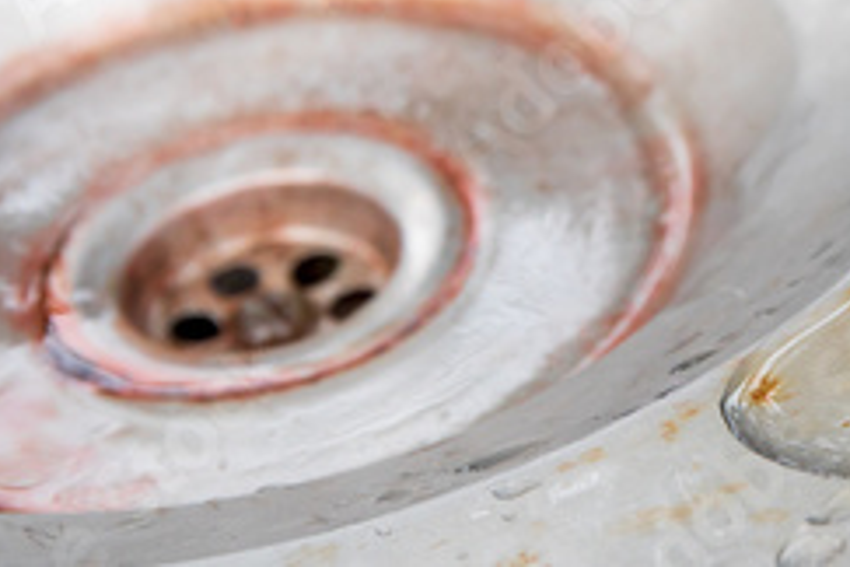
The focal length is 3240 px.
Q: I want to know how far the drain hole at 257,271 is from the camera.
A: 56.9 centimetres
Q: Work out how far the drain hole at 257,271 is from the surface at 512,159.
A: 4.9 centimetres
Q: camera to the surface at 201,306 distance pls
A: 56.2 centimetres
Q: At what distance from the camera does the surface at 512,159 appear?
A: 56.9 centimetres
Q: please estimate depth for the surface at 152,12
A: 60.2 centimetres
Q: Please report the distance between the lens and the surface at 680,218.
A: 54.9 centimetres
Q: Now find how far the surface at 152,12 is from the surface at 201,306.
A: 6.6 centimetres
